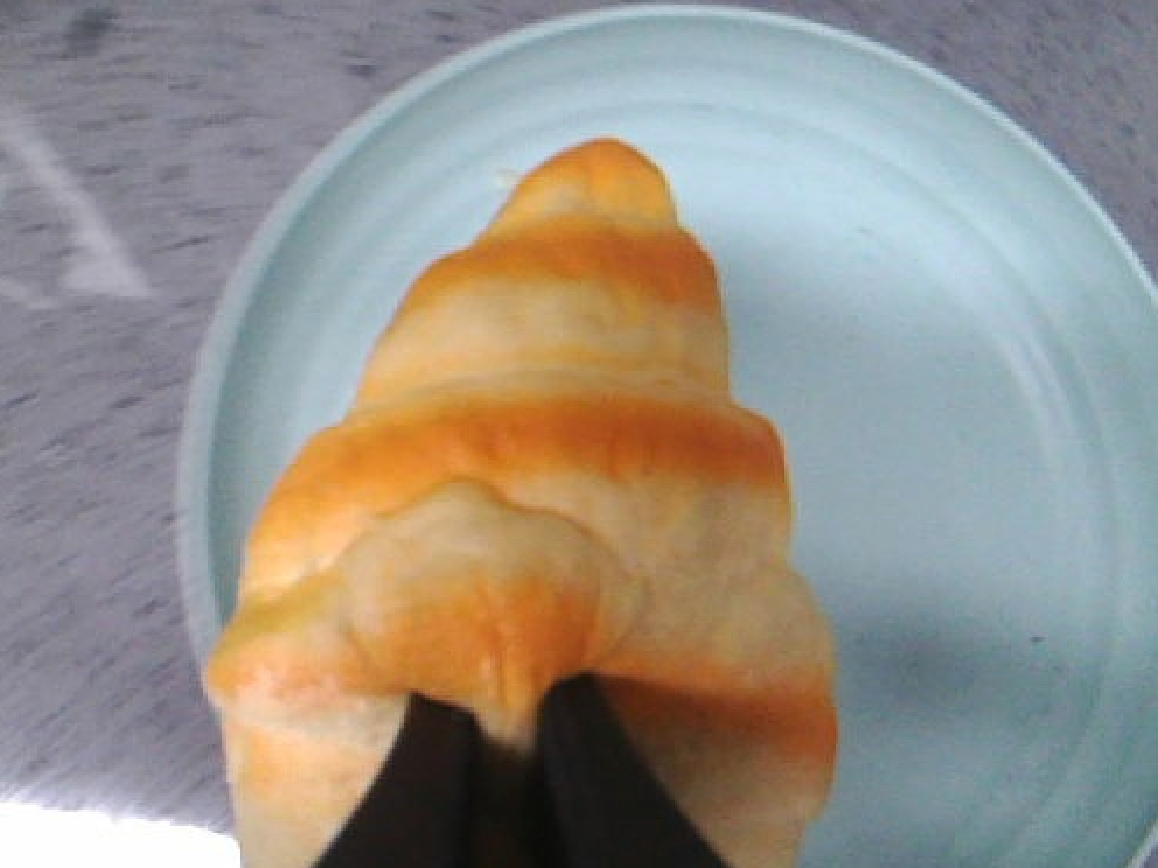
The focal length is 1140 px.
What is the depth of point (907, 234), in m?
0.249
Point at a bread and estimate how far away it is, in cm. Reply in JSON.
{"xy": [531, 486], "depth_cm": 12.2}
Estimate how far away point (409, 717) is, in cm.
10.5
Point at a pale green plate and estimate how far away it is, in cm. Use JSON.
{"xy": [972, 390], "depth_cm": 24.9}
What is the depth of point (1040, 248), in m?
0.240
